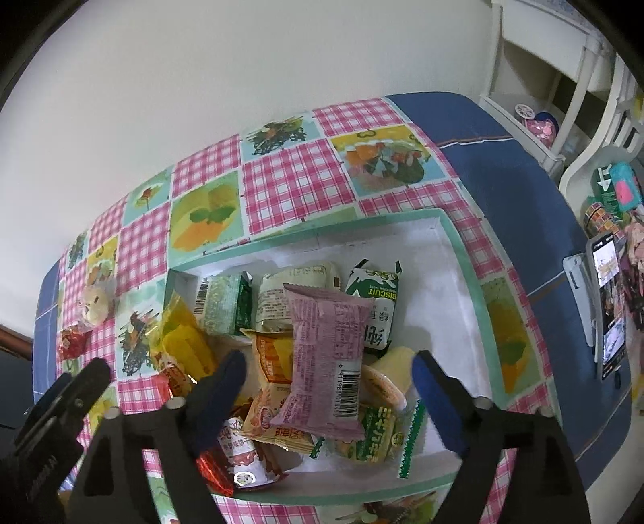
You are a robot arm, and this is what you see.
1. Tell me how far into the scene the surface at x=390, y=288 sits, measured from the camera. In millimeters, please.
It's about 189 millimeters away.
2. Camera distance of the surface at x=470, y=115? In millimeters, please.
Looks like 300 millimeters.
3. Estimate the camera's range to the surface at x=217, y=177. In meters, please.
Looks like 0.301 meters.
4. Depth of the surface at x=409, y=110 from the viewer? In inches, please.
12.1 inches or so.
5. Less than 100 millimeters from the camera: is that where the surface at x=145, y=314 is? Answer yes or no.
No.
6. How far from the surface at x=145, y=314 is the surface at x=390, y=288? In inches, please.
Just about 11.5 inches.
